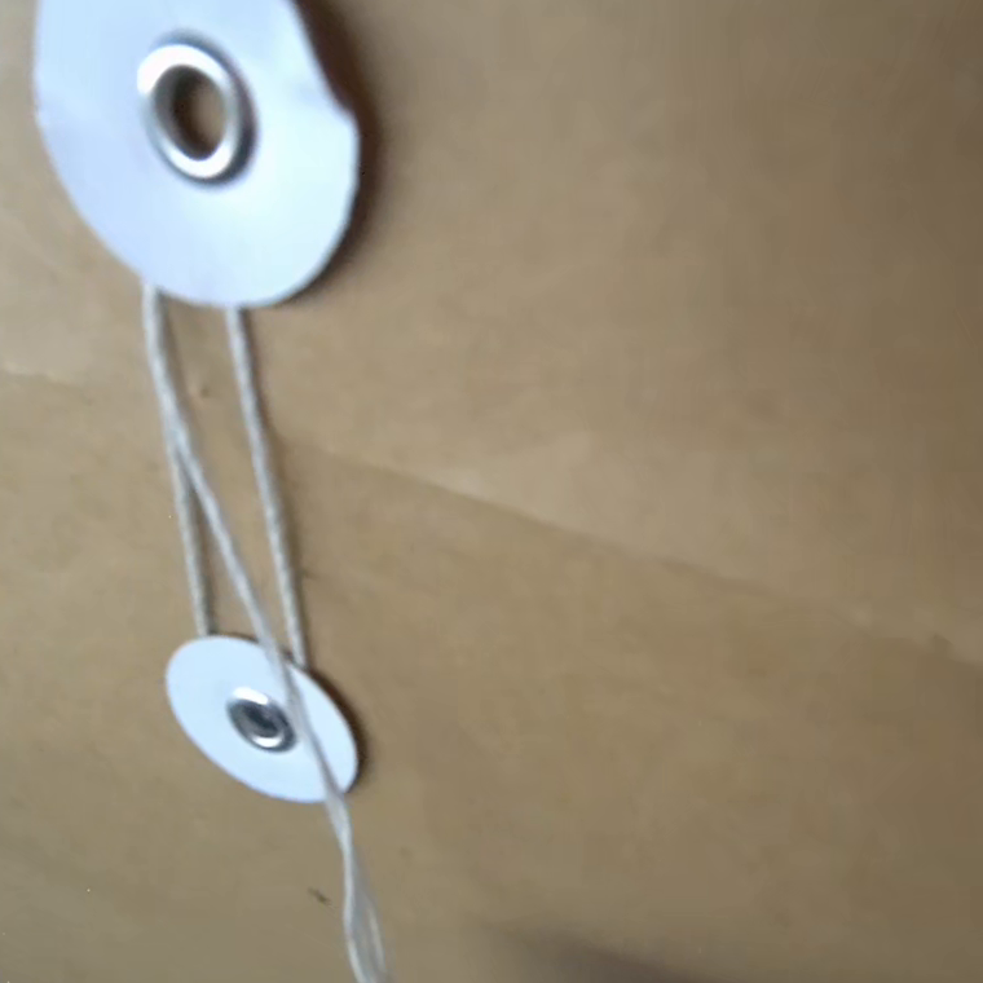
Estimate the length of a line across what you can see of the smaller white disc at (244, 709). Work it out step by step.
Actual span ≈ 2.4 cm
Endpoints: (167, 664), (357, 775)
Span in pixels = √((357 - 167)² + (775 - 664)²) = 220 px
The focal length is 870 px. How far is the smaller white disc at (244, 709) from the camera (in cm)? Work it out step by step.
Distance = focal length · actual span / span in pixels = 870 · 2.4 / 220 = 9.5 cm
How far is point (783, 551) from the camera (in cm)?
5.6
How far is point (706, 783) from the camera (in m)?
0.071
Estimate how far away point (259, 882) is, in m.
0.125
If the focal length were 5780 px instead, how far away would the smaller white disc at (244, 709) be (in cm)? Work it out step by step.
Distance = focal length · actual span / span in pixels = 5780 · 2.4 / 220 = 63.1 cm
